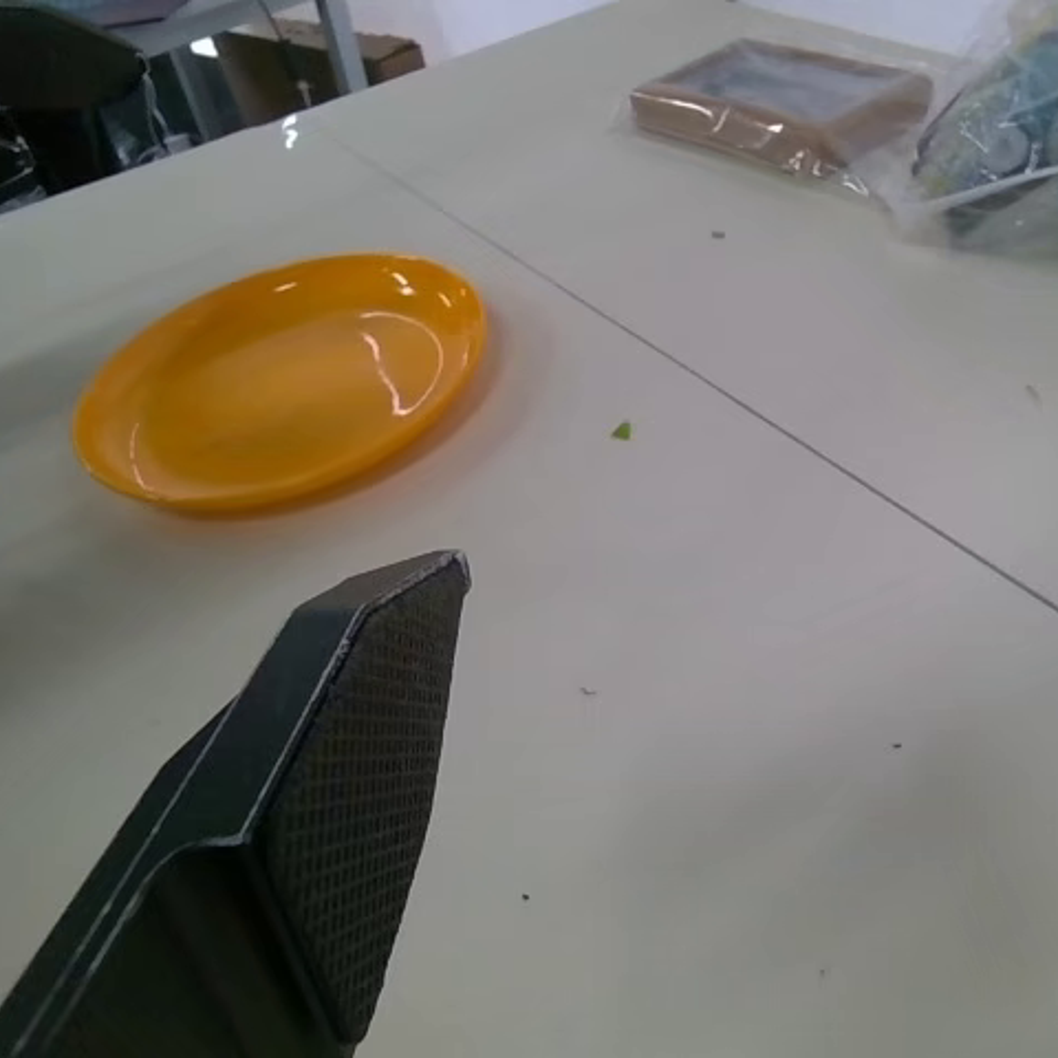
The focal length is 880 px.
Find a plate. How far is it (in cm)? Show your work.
Pixel: (294, 375)
Edges: (77, 452), (483, 317)
Size in the image = sqrt((483 - 77)**2 + (452 - 317)**2) = 428 px
Physical size ~ 19.1 cm
Distance from the camera = focal length * physical size / size in the image = 880 * 19.1 / 428 = 39.3 cm
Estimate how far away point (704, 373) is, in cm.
41.1
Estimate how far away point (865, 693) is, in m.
0.28
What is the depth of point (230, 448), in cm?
39.5
